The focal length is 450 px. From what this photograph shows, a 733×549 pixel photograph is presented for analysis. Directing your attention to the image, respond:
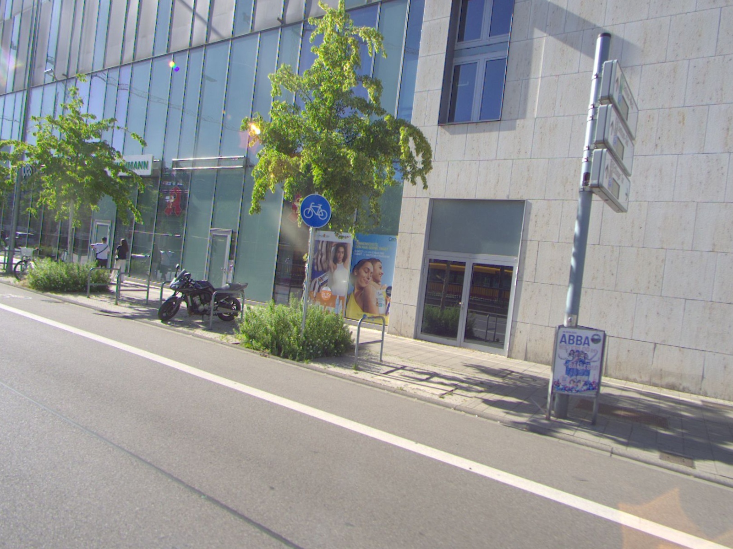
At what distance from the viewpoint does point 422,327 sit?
11.8 metres

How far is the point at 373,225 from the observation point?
9382 mm

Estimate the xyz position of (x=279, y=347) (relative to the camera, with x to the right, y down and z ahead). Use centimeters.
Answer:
(-165, 136, 875)

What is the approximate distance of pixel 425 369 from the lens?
326 inches

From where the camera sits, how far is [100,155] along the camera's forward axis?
13.8m

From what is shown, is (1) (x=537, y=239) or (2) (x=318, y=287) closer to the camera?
(1) (x=537, y=239)

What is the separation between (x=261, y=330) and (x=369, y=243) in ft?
16.2

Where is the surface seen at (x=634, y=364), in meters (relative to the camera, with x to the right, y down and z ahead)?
(5.45, 1.76, 8.81)

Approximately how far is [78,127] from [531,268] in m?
14.3

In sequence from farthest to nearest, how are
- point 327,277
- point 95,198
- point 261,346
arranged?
point 95,198 → point 327,277 → point 261,346

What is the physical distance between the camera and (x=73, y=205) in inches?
598

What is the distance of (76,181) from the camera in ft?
45.9

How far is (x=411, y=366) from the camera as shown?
8453mm

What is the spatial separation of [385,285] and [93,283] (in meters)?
9.45

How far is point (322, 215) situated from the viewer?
8.41m

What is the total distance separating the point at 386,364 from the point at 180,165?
44.8ft

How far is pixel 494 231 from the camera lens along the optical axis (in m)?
10.7

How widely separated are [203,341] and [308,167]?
12.9ft

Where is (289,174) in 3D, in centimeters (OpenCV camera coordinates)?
(-149, -188, 898)

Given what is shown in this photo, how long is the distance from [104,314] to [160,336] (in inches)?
121

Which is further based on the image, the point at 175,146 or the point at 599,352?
the point at 175,146

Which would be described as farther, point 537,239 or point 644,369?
point 537,239

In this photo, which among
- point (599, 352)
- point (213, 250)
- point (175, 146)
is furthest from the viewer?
point (175, 146)
